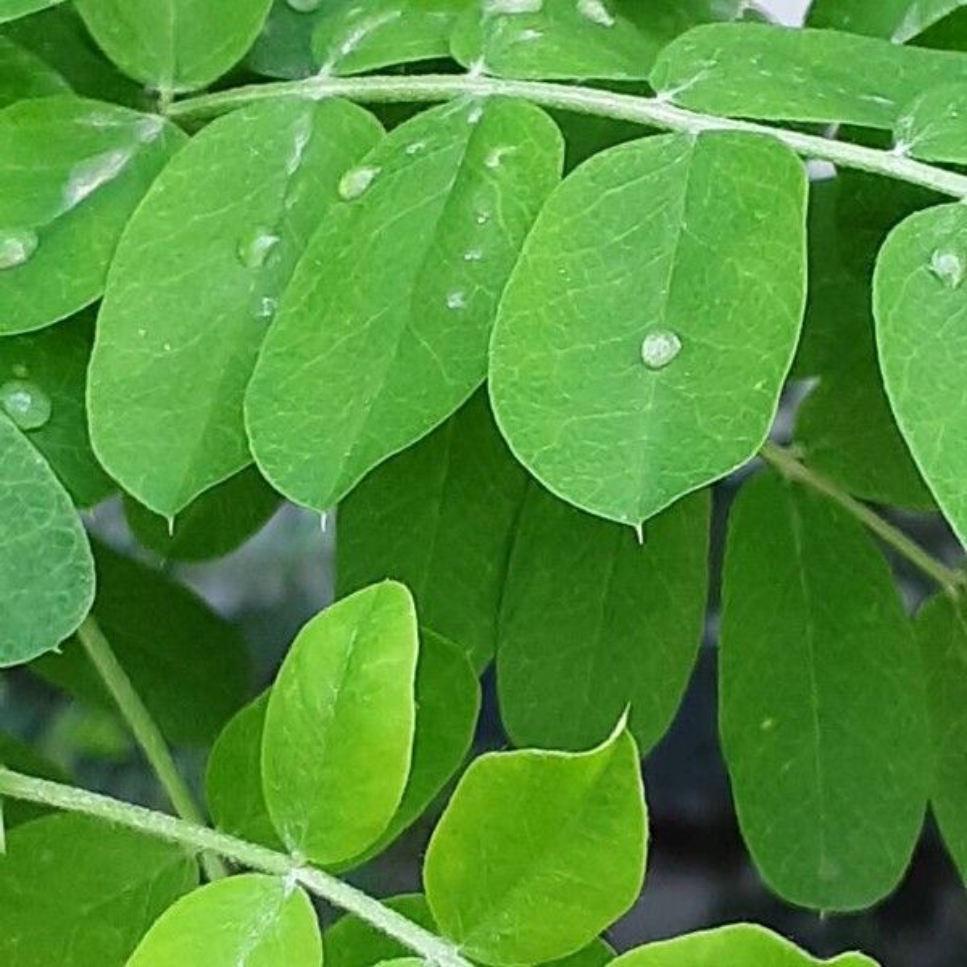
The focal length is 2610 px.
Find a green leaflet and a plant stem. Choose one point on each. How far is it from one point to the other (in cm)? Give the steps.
Green leaflet: at (819, 700), depth ≈ 19.0 cm
Plant stem: at (142, 729), depth ≈ 18.2 cm
Offset across the image ≈ 4.8 cm
Depth offset = 19.0 - 18.2 = 0.8 cm
Distance = √(offset across the image² + depth offset²) = √(4.8² + 0.8²) = 4.9 cm
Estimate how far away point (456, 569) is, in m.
0.190
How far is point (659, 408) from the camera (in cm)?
15.0
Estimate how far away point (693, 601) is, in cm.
19.1
